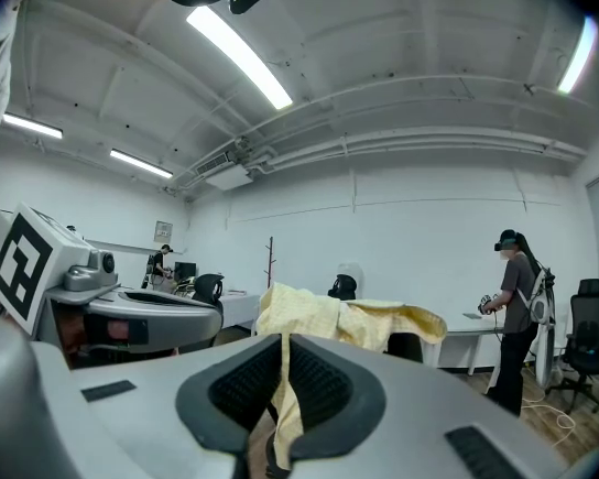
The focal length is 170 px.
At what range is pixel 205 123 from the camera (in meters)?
2.219

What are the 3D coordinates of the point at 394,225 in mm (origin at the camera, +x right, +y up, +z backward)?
(1189, 187, -1948)

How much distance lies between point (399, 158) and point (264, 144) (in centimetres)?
201.8

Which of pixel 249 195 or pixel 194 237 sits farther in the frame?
pixel 194 237

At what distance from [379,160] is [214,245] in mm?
3541

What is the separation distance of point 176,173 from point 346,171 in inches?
142.43

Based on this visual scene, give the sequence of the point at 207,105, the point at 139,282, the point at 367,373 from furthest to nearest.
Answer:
the point at 139,282
the point at 207,105
the point at 367,373

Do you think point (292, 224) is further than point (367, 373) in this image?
Yes

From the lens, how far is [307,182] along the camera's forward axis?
8.704 ft

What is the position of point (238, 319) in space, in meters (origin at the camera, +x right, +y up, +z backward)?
(-0.915, -1.213, -2.251)

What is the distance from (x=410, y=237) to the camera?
6.025 ft

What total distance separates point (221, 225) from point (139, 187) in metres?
2.429

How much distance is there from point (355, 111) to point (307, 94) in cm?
73.2

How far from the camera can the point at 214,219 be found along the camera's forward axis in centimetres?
363.7

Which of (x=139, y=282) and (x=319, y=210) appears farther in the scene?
(x=139, y=282)

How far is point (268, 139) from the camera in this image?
2.398m

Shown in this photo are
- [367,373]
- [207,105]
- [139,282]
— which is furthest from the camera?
[139,282]

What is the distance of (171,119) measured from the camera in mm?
1970

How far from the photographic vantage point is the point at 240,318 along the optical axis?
228.0 centimetres

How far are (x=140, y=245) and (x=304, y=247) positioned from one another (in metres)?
3.944

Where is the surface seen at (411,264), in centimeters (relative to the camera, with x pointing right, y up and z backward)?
(132.0, -28.3, -176.7)

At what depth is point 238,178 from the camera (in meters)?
2.879

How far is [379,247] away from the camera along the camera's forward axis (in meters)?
1.983
